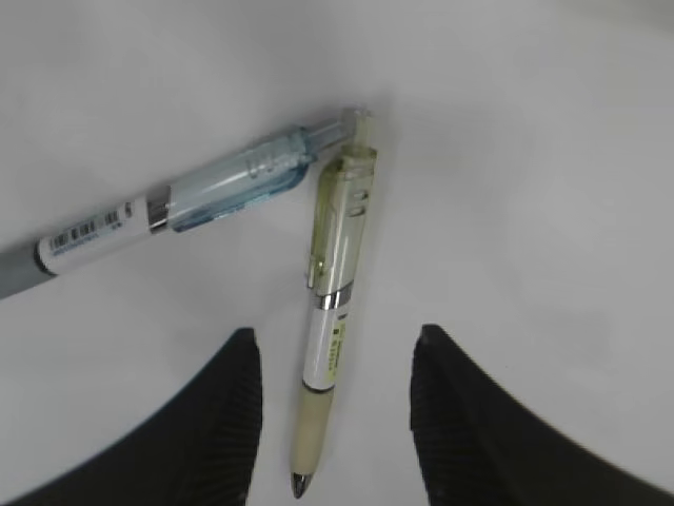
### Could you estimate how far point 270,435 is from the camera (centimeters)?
19.9 centimeters from the camera.

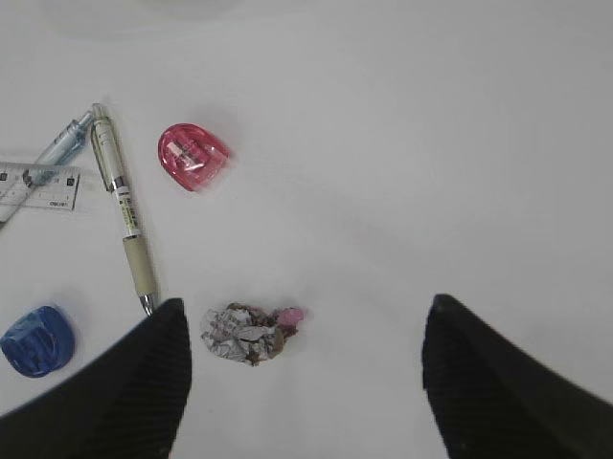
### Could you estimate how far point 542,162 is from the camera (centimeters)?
30.0 centimeters from the camera.

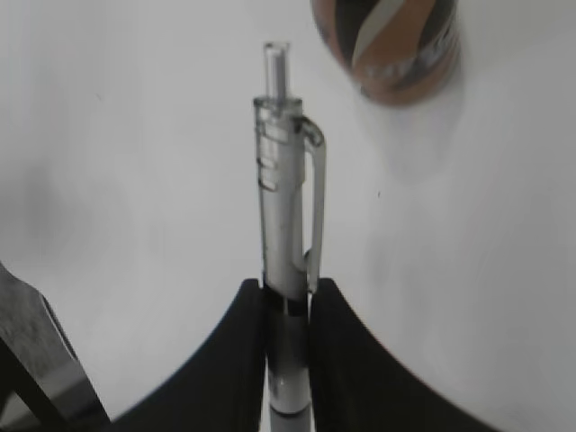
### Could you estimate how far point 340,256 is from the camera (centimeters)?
25.5 centimeters from the camera.

